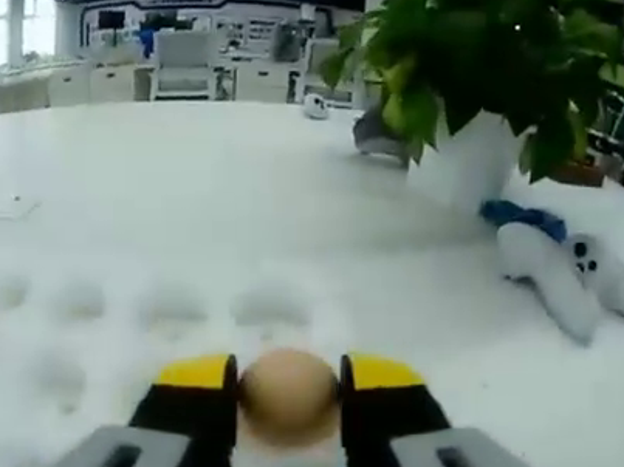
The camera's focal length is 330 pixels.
[request] Tell me the distance from the camera to the spot at (x=301, y=268). Measure in meters. Round it. Digits only.
[reply] 0.24
[request] Camera-to-spot at (x=279, y=16) range? Measure in meters. Round it. Digits only.
[reply] 5.67
[request] Could you check which is nearer to the camera, the spot at (x=242, y=119) or the spot at (x=150, y=175)?
[reply] spot at (x=150, y=175)
[request] the spot at (x=79, y=235) further from lens than the spot at (x=225, y=11)
Write 1 for yes and 0 for no.
[reply] 0
